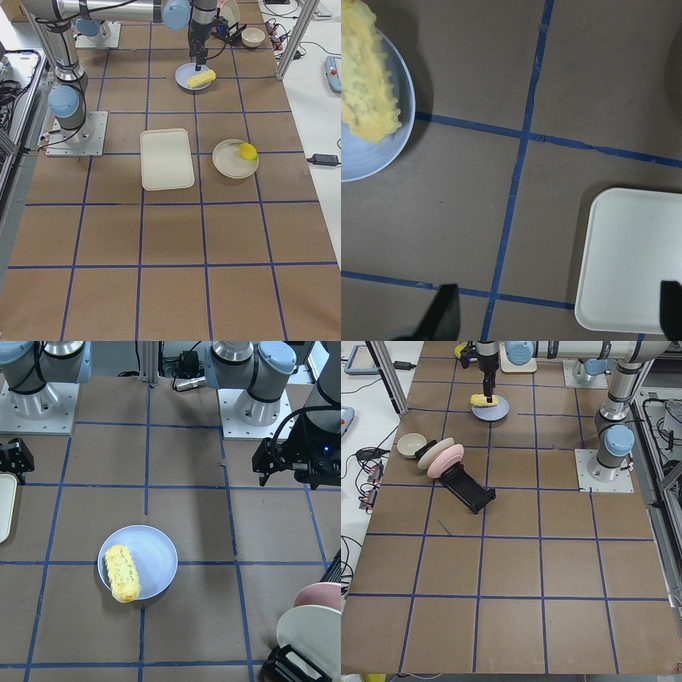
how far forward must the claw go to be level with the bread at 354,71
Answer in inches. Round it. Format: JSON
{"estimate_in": 8}

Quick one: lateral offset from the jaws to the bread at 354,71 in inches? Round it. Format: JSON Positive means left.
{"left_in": 8}

